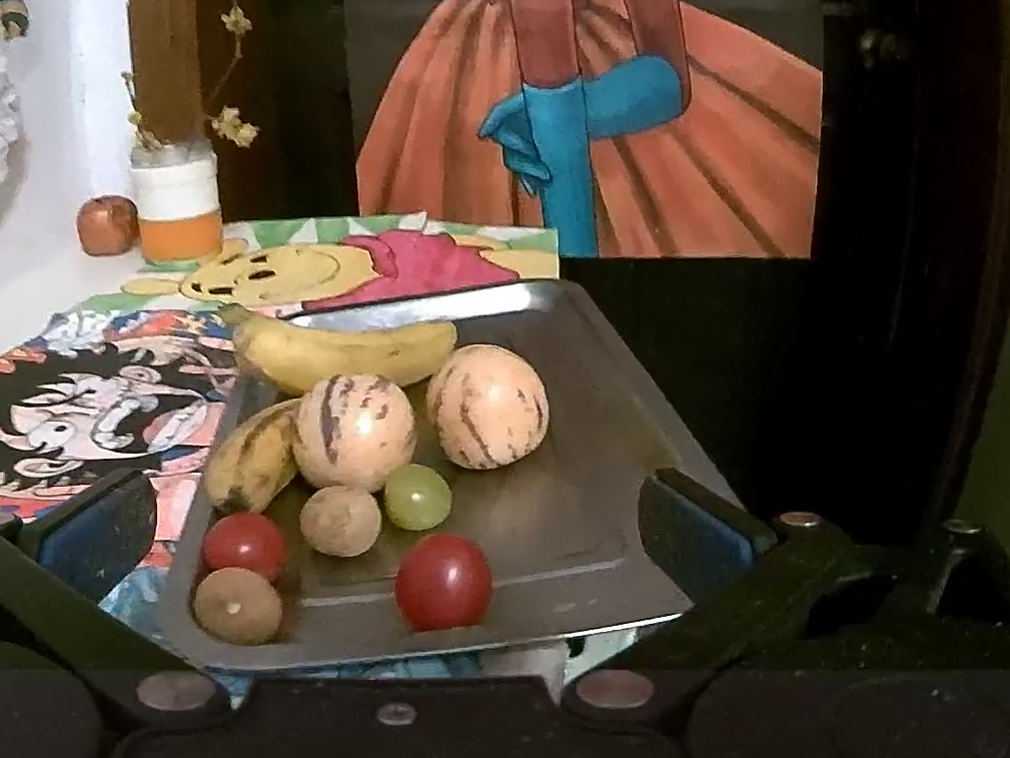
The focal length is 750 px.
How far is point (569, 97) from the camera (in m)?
0.869
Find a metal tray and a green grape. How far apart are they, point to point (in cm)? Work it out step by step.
Metal tray: at (589, 363), depth ≈ 38.3 cm
Green grape: at (415, 495), depth ≈ 27.5 cm
Offset in the image plane ≈ 10.1 cm
Depth offset = 38.3 - 27.5 = 10.8 cm
Straight-line distance = √(offset in the image plane² + depth offset²) = √(10.1² + 10.8²) = 14.8 cm
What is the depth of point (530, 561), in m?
0.254
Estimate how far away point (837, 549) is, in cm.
7.5
